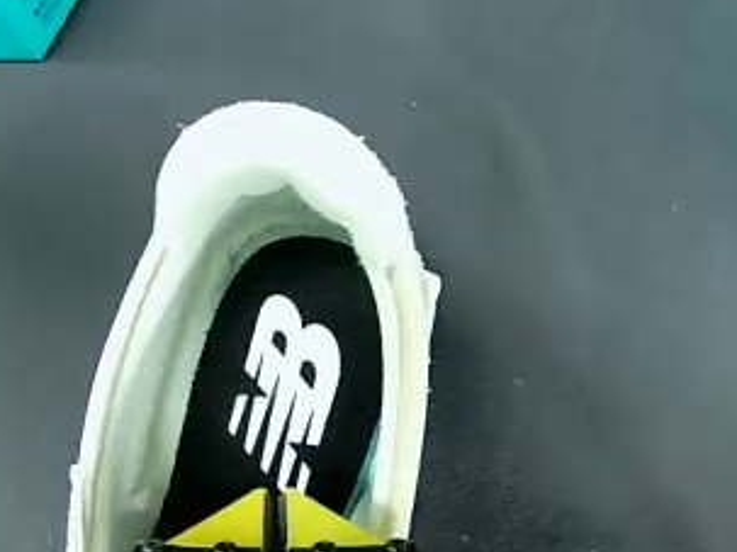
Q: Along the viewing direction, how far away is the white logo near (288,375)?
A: 5.7 in.
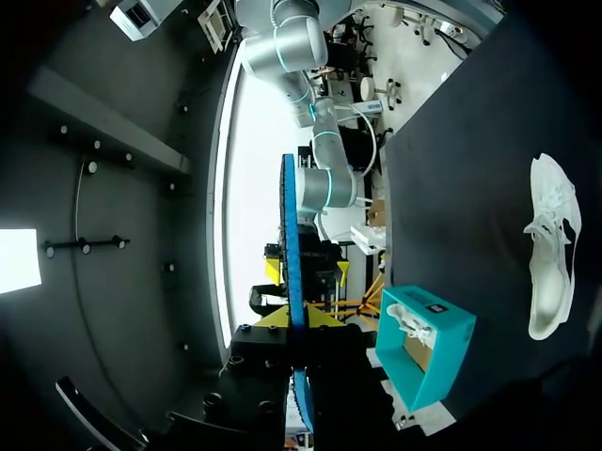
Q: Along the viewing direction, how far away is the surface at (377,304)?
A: 93.9 in.
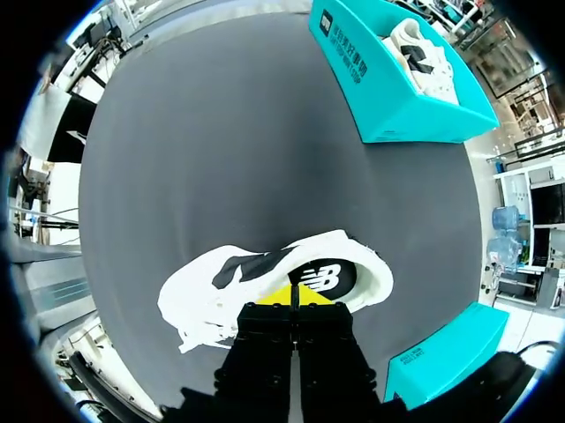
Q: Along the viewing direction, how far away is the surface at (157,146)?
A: 9.3 in.
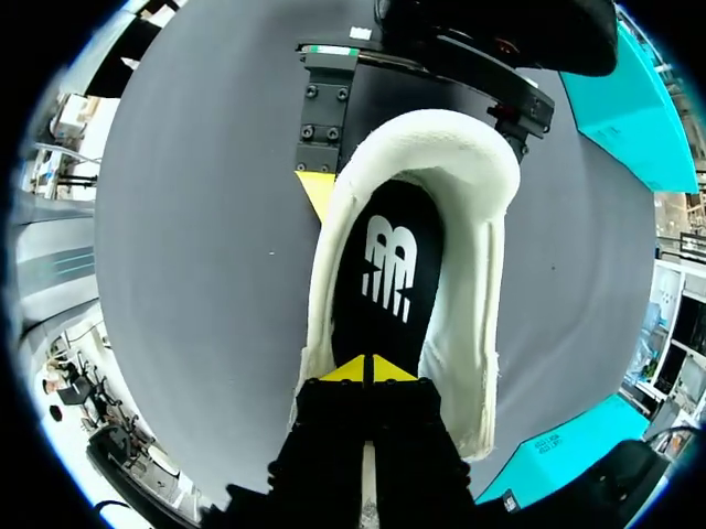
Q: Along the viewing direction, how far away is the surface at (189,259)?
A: 6.3 in.
